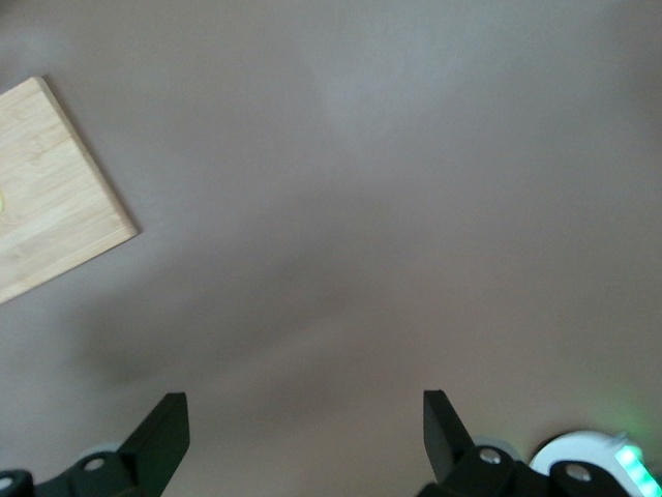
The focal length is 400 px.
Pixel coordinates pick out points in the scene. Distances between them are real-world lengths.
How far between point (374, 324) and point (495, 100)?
1.139 feet

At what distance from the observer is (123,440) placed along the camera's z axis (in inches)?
26.75

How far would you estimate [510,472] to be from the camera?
98 millimetres

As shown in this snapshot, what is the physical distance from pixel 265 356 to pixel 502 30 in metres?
0.554

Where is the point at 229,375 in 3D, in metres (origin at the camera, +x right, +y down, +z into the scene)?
(-0.167, 0.200, 0.637)

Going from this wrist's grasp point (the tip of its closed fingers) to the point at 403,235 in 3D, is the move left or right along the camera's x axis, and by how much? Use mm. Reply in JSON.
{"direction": "right", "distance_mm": 109}

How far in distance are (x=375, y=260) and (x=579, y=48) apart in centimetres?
36.7

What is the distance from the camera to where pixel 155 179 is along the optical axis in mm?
559

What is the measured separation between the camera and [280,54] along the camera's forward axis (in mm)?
507

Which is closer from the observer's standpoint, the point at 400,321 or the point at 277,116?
the point at 277,116

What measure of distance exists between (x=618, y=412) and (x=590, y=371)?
89mm

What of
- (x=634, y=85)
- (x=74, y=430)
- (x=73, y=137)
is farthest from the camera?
(x=74, y=430)

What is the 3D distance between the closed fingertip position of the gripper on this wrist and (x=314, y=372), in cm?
48.2

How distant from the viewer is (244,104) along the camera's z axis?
526 mm

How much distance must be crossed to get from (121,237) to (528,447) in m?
0.708

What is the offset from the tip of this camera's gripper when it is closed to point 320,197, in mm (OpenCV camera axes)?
(-8, -133, 390)

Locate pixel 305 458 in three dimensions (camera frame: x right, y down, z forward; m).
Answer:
(-0.047, 0.351, 0.673)

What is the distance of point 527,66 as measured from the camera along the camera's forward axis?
49.5 centimetres

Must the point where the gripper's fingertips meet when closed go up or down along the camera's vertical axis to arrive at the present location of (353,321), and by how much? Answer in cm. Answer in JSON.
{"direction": "down", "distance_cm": 4.7}

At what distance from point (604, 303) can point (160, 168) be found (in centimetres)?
65.9

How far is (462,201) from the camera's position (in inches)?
21.41

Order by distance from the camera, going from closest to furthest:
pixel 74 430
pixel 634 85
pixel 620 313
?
pixel 634 85
pixel 620 313
pixel 74 430

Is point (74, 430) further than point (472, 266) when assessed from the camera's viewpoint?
Yes

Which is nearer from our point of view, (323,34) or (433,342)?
(323,34)

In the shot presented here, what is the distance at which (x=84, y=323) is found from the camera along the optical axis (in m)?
0.623

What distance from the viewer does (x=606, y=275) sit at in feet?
1.835

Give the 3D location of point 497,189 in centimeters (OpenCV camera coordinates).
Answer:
(22.0, -8.1, 53.7)
